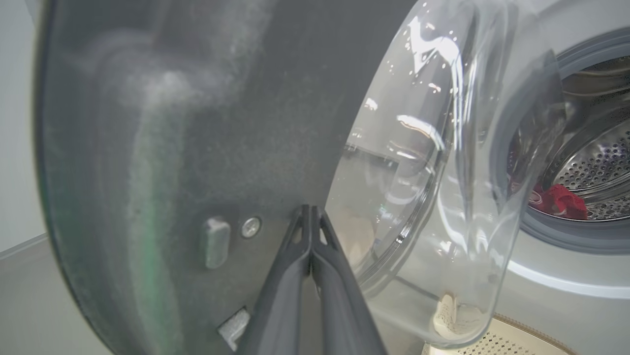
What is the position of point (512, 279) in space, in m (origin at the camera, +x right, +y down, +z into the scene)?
(0.362, 0.191, 0.426)

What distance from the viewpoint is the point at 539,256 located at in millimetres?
404

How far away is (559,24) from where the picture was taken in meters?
0.280

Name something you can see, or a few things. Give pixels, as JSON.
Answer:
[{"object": "screw", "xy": [251, 226]}]

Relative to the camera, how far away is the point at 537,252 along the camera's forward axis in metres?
0.403

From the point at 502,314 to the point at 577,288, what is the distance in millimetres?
141

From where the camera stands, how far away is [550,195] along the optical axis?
42.3cm

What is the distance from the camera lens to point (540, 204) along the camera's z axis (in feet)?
1.399

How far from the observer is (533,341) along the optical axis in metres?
0.404

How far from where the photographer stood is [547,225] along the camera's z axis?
15.10 inches

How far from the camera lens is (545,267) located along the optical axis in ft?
1.323

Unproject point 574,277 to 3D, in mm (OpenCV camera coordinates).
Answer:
(440, 173, 381)
